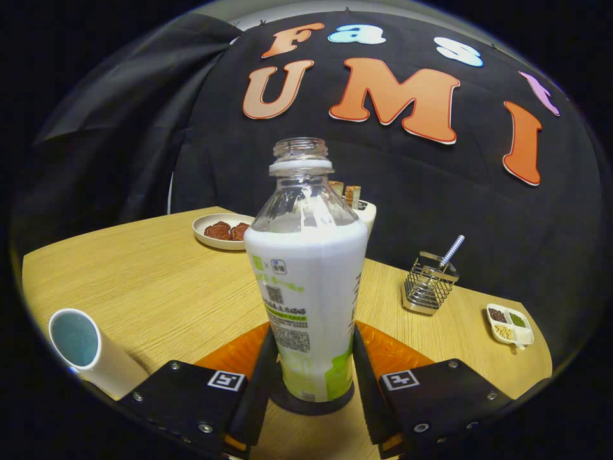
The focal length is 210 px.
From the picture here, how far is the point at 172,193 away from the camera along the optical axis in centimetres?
97.3

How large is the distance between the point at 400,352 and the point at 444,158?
479 millimetres

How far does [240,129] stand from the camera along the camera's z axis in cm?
65.9

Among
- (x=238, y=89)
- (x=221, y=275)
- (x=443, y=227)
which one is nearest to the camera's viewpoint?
(x=221, y=275)

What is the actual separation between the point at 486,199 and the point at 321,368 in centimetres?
51.5

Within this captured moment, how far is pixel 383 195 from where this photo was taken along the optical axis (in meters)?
0.469

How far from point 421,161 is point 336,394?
50.5 cm

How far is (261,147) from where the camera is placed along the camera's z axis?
62.5cm

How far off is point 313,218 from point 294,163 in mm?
30

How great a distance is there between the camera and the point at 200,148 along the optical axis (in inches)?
31.02

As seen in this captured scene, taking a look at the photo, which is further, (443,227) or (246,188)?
(246,188)

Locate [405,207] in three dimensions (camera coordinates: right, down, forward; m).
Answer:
(0.230, -0.061, 0.450)

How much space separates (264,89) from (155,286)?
754 millimetres

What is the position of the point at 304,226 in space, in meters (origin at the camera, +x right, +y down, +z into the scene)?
(-0.001, -0.002, 0.081)

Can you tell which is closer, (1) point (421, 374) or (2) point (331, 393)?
(1) point (421, 374)

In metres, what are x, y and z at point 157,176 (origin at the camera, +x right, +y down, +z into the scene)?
(-0.735, -0.311, 0.806)

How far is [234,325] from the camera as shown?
0.643 ft

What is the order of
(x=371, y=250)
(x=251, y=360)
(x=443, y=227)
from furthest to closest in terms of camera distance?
(x=371, y=250) > (x=443, y=227) > (x=251, y=360)

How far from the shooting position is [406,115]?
39.1 centimetres

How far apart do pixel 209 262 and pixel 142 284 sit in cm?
12.7

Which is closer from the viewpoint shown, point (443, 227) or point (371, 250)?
point (443, 227)

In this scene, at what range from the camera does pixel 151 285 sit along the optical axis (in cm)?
24.2

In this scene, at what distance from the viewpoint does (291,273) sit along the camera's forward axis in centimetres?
8.0
